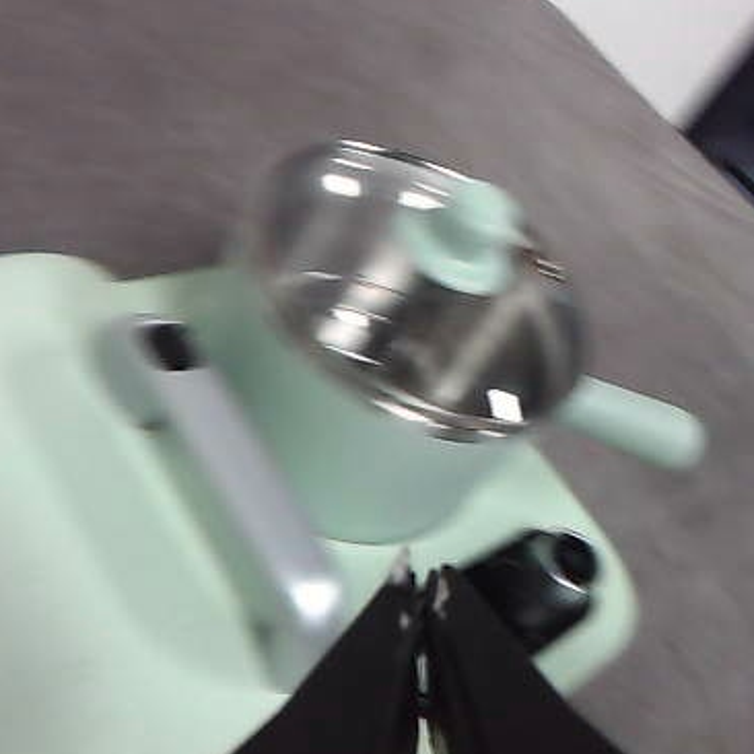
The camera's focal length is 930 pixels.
* **remaining TCP advance to the steel pot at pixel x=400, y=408:** 20.5 cm
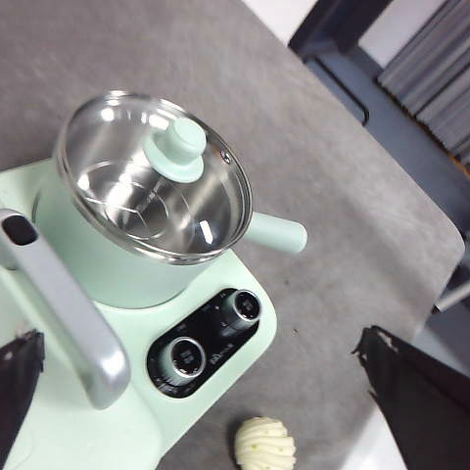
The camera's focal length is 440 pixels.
* **remaining TCP advance to the lid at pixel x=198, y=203:** 25.7 cm
